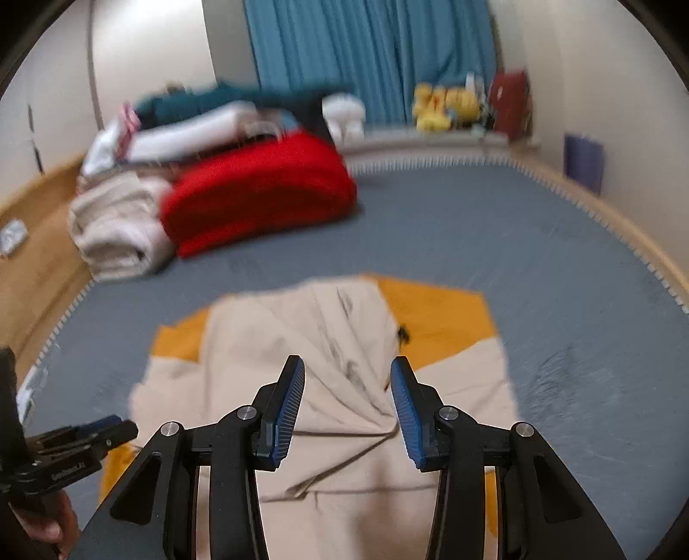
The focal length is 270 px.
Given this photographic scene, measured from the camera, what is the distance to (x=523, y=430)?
0.074 metres

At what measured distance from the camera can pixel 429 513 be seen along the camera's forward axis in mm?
182

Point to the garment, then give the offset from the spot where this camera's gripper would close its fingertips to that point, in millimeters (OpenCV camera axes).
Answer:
(327, 366), offset (-24, 58, 204)

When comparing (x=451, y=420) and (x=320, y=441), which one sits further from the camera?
(x=320, y=441)

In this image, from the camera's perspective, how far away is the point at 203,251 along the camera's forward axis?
0.752m

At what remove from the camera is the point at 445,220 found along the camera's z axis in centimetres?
63.6

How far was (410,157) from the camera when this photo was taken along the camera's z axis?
106.5 centimetres

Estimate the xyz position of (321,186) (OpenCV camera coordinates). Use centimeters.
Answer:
(-6.1, -26.8, 63.0)

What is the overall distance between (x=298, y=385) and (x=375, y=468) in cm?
20.4

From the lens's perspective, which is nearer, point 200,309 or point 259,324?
point 259,324

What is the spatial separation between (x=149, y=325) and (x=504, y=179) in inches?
50.43

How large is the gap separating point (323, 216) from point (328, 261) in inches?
7.37

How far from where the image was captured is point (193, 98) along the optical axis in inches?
24.87

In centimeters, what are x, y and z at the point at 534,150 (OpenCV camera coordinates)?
(95.6, -71.9, 94.7)

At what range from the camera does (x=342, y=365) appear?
0.329 metres

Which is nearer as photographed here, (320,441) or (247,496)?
(247,496)

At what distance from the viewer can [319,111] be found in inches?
26.87

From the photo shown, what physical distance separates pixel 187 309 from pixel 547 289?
758 mm
